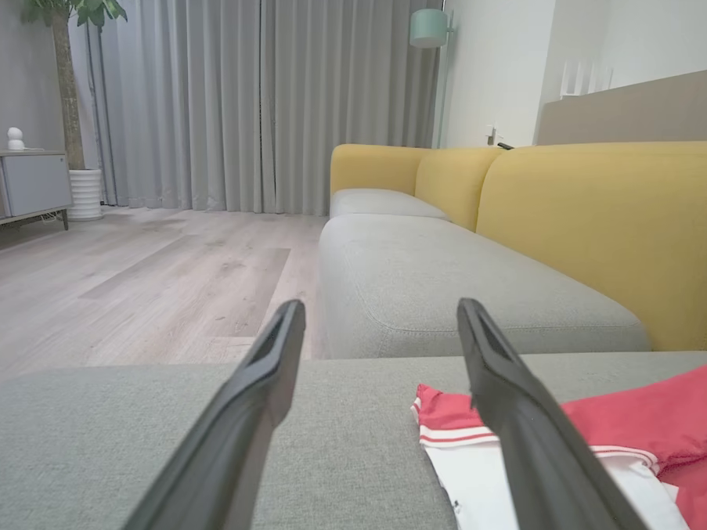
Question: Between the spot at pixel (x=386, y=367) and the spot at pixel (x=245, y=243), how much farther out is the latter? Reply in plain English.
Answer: I'd say 2.02 m.

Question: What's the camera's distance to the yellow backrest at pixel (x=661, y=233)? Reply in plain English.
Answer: It's roughly 0.70 m from the lens.

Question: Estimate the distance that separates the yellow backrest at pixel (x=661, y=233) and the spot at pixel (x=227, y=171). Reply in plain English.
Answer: Approximately 3.39 m.

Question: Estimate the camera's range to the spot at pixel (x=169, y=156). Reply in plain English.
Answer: Maybe 3.46 m.

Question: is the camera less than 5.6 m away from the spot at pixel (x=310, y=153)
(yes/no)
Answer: Yes.

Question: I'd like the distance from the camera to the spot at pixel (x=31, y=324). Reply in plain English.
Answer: I'd estimate 1.26 m.

